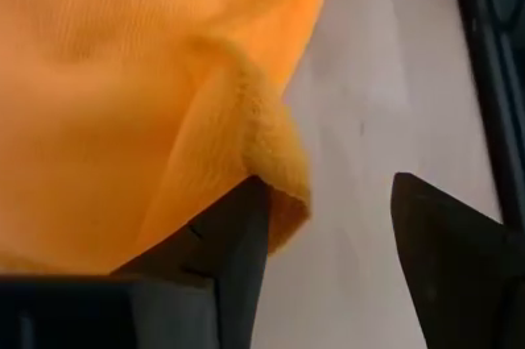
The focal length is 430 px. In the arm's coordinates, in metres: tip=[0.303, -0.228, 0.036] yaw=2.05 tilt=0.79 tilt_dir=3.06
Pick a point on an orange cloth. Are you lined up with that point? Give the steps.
Orange cloth: at (94, 1)
Going straight down, the gripper lands at: (267, 204)
Error right in the image: about -0.060 m
Error up in the image: about 0.056 m
Image right, in the arm's axes = (cos(yaw), sin(yaw)) = (cos(2.05), sin(2.05)) = (-0.461, 0.887)
Image up, in the arm's axes = (-sin(yaw), cos(yaw)) = (-0.887, -0.461)
Move = error right * image right + error up * image up = -0.060 * (-0.461, 0.887) + 0.056 * (-0.887, -0.461) = (-0.022, -0.079) m
New position = tip + move = (0.303, -0.228) + (-0.022, -0.079) = (0.281, -0.307) m
Distance to move = sqrt((-0.022)^2 + (-0.079)^2) = 0.082 m
Lined up (within 0.02 m)? 0.082 >= 0.02, so no
